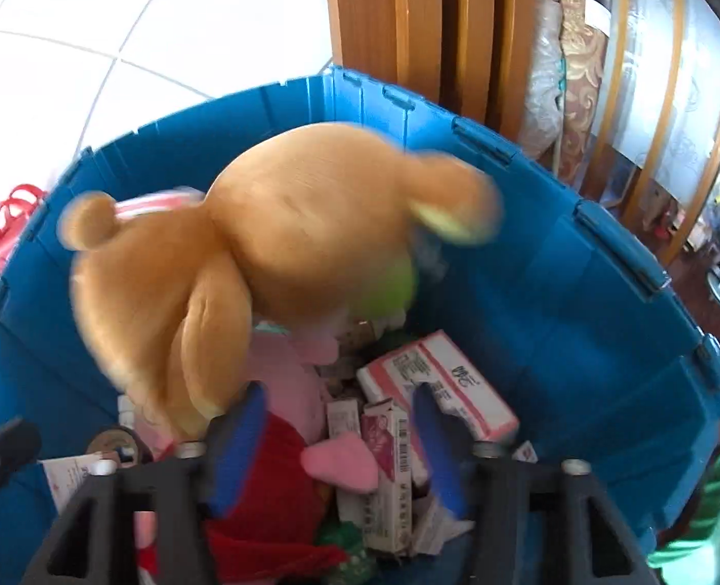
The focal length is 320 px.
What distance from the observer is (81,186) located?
276 millimetres

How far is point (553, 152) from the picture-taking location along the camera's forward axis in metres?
0.87

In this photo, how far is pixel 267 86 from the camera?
42.0cm

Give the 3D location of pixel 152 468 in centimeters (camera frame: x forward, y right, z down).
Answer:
(5.9, -5.3, 4.6)

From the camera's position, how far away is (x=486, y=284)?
0.25 meters

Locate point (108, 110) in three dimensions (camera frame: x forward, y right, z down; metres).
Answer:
(0.427, -0.527, -0.401)

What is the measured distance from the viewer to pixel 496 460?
70mm

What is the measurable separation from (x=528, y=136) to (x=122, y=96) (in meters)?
1.12

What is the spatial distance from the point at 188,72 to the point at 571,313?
0.77 metres

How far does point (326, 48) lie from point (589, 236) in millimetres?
748

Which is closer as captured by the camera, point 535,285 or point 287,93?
point 535,285

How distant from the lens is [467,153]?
0.736 ft

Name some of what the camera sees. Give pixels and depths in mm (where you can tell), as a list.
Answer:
- brown plush bear (268, 263)
- open blue bin (549, 273): 184 mm

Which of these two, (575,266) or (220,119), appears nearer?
(575,266)

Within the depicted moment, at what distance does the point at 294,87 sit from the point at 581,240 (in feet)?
1.58

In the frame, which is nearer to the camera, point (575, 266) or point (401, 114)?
point (575, 266)

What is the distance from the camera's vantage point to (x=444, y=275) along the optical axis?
0.30 meters

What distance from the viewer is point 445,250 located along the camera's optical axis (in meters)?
0.29
